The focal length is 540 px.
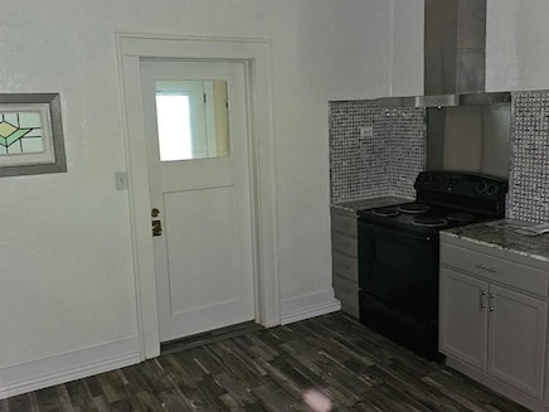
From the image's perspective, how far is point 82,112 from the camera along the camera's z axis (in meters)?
3.26

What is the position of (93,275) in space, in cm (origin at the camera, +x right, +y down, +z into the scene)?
(-115, 44, 344)

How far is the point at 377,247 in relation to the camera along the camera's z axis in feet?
12.5

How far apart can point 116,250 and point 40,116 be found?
94 centimetres

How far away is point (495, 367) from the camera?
3006 millimetres

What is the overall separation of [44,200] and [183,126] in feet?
3.51

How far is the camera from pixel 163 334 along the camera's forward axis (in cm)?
387

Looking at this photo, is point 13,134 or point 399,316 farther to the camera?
point 399,316

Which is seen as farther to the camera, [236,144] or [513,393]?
[236,144]

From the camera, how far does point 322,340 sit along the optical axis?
387 cm

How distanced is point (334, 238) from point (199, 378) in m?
1.56

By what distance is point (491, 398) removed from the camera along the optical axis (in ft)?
9.87

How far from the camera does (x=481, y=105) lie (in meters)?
3.48

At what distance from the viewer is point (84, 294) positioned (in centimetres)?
342

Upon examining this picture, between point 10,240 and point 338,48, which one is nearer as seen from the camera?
point 10,240

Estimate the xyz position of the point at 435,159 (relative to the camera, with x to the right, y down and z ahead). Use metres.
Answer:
(1.23, -0.36, 4.08)

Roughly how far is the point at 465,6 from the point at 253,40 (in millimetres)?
1418

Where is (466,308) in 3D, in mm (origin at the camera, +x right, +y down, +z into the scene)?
(1133, 602, 3142)

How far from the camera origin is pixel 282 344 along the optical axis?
3828mm

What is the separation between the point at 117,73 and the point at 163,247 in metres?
1.22

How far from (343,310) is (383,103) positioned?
1.70 m
